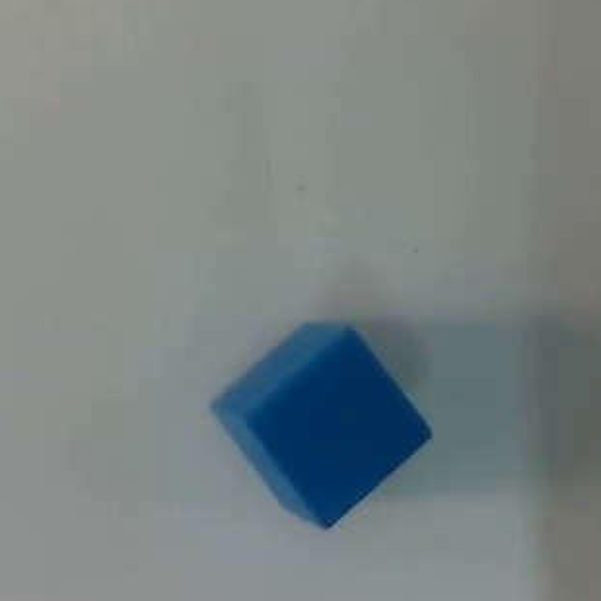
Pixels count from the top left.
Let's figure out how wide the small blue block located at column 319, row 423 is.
Roughly 3.5 cm.
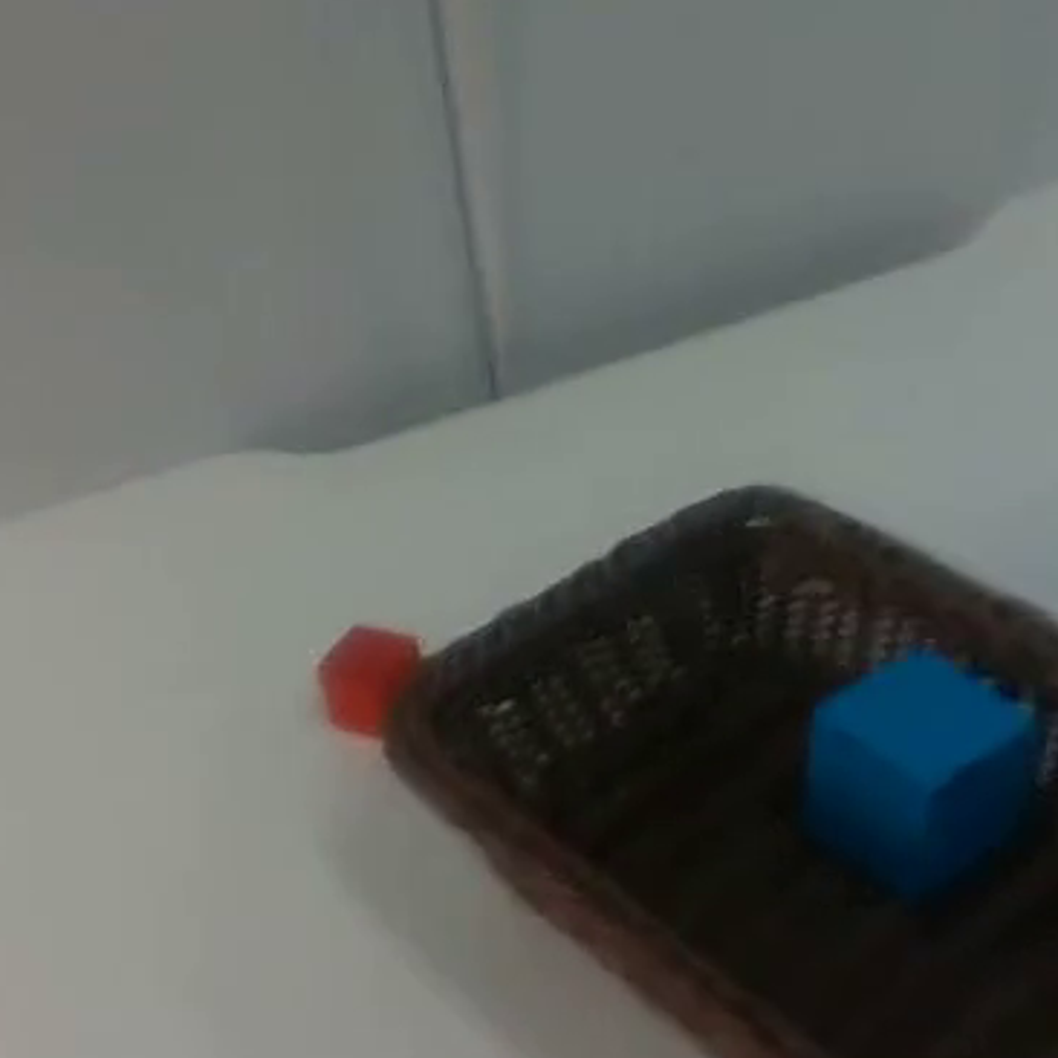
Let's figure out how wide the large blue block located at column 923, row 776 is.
Roughly 7.6 cm.
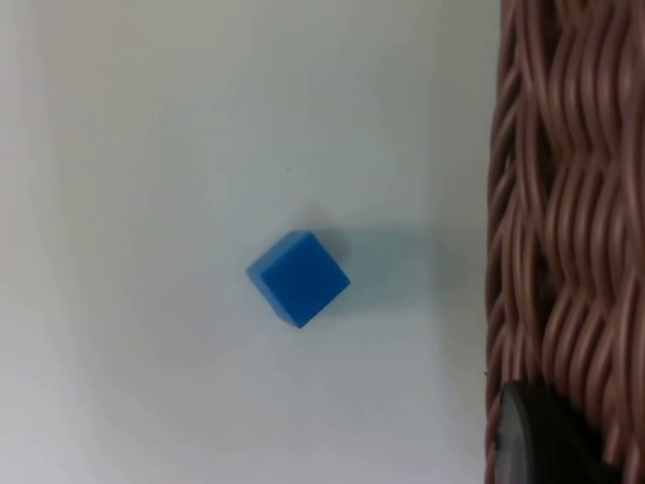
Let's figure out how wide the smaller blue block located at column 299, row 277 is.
Roughly 3.4 cm.
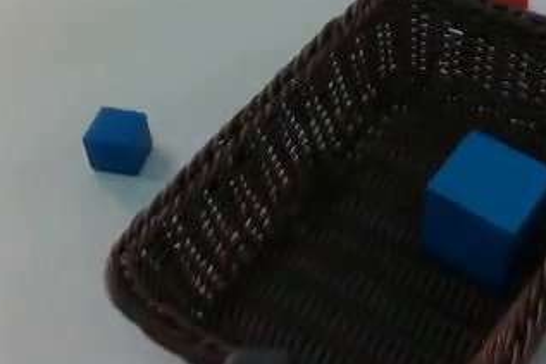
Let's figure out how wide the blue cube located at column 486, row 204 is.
Roughly 5.4 cm.
